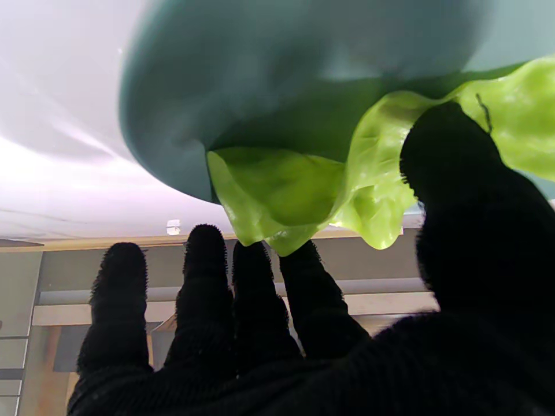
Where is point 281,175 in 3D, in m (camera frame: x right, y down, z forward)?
(0.001, -0.010, 0.101)

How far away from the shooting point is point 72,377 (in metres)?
0.427

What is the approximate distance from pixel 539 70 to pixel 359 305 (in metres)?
0.401

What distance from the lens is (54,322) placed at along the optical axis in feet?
1.469

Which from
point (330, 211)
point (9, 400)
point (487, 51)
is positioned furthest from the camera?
point (9, 400)

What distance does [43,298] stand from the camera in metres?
0.458

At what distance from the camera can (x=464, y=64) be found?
0.266 feet

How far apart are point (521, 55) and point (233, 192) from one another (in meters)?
0.081

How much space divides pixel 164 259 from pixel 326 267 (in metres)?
0.239

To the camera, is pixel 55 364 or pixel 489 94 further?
pixel 55 364

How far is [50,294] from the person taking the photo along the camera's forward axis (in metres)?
0.458

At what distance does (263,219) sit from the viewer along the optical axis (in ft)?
0.324

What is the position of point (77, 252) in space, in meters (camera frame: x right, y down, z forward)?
(-0.314, 0.070, 0.475)

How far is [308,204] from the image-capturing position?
101mm

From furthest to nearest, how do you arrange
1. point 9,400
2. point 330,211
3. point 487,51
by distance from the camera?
point 9,400 > point 330,211 > point 487,51

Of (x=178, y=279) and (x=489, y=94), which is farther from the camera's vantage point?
(x=178, y=279)

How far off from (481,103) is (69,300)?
546 mm

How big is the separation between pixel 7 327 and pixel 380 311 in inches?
21.56

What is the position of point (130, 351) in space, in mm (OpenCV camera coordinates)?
(-48, 47, 101)

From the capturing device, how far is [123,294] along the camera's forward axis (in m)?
0.111

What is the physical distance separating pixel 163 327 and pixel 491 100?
461 millimetres

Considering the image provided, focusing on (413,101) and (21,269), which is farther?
(21,269)

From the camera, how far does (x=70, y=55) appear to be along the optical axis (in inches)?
3.08
